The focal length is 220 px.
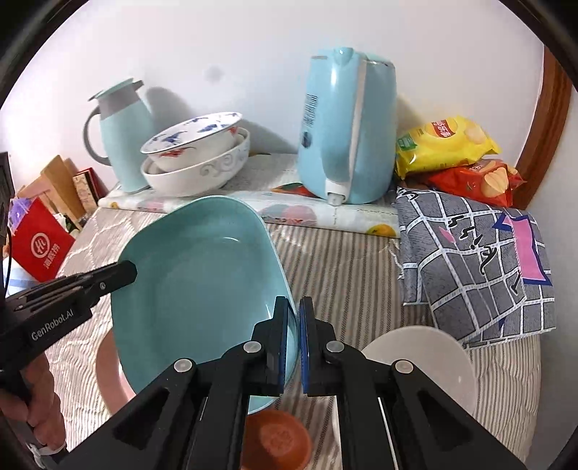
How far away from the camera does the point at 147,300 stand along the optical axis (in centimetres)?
15.4

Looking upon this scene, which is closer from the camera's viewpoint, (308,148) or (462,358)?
(462,358)

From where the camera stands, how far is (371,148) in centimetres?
23.9

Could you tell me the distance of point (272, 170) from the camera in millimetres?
383

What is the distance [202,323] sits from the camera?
153mm

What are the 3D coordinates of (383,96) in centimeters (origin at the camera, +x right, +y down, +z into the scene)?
(10.4, -17.3, 20.0)

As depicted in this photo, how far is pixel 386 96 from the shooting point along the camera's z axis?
0.202 m

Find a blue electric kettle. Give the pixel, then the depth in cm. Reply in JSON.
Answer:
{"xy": [346, 126], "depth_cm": 17.3}

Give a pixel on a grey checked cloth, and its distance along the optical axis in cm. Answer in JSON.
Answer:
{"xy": [476, 268], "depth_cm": 19.0}

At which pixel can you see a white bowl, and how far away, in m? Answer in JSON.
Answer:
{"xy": [426, 362], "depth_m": 0.152}

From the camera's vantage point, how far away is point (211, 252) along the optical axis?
16.9 cm

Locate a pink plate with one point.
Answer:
[108,368]

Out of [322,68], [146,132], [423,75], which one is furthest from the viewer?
[146,132]

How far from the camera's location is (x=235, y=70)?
0.299 m

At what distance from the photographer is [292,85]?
0.315 m

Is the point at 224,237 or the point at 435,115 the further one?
the point at 435,115

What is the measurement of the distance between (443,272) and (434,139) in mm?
220

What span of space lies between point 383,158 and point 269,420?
0.318 m

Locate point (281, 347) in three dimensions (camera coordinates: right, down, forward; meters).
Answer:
(-0.004, 0.039, 0.079)

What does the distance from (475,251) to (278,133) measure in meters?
0.390

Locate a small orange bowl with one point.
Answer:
(278, 439)

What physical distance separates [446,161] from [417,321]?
0.229 m
